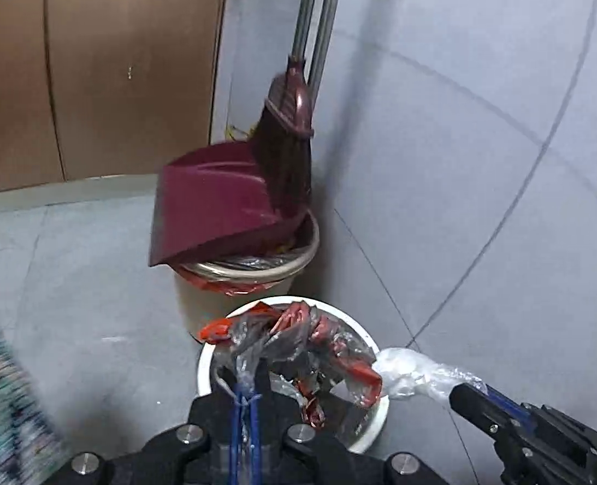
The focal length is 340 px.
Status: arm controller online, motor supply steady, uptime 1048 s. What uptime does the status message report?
The reported uptime is 1048 s.

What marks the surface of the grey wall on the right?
Thin dark lines run across the grey wall.

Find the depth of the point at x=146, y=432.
Its depth is about 48.9 cm.

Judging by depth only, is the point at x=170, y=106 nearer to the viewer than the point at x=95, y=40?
No

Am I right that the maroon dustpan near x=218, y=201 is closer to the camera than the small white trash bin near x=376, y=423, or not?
No

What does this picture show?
Two lined trash bins stand on a tiled floor in a corner, with a broom and dustpan resting on the rear one and a black gripper in the foreground.

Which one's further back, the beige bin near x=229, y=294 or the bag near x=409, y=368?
That's the beige bin.

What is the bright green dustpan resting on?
The dustpan is maroon, not bright green, and it is resting on a bin.

